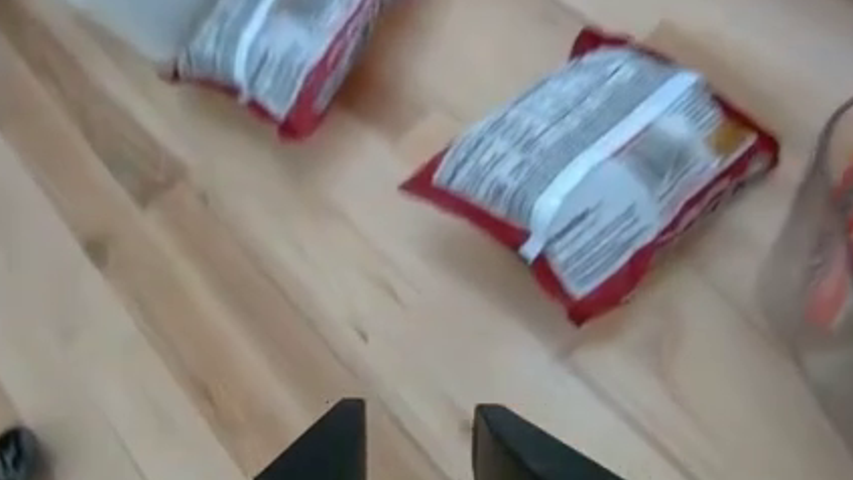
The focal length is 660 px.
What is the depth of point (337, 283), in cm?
35.7
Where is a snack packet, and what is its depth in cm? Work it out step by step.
Pixel: (618, 152)
Opposite edges: (526, 93), (663, 247)
Apparent size = sqrt((663 - 526)^2 + (247 - 93)^2) = 206 px
Physical size: about 9.5 cm
Depth = focal length * physical size / apparent size = 660 * 9.5 / 206 = 30.4 cm
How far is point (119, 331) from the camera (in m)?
0.383
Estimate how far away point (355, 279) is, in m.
0.355
